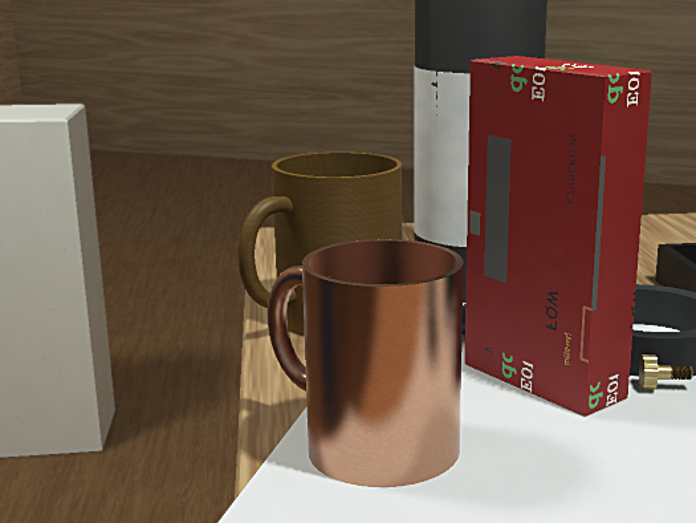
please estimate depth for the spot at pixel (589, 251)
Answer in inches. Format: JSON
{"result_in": 19.0}

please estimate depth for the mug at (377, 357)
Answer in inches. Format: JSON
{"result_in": 16.9}

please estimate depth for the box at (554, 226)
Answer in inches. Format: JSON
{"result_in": 19.6}

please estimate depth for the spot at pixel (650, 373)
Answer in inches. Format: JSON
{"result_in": 20.8}

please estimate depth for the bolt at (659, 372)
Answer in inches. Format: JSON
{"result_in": 20.9}

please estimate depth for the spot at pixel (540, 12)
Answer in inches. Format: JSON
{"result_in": 25.1}

